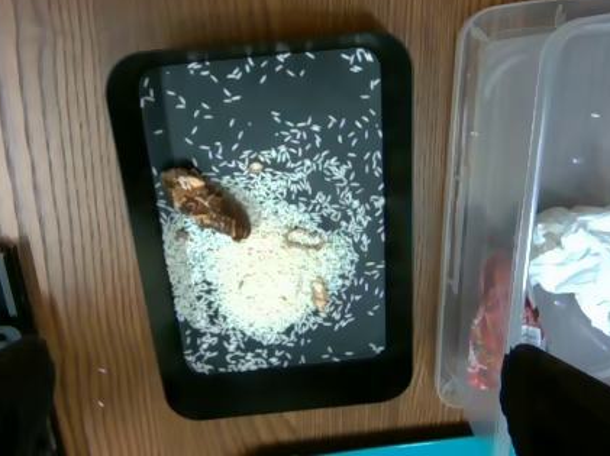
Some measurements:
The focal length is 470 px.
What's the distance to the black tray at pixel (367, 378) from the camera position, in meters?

0.395 m

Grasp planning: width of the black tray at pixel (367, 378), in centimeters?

20.7 cm

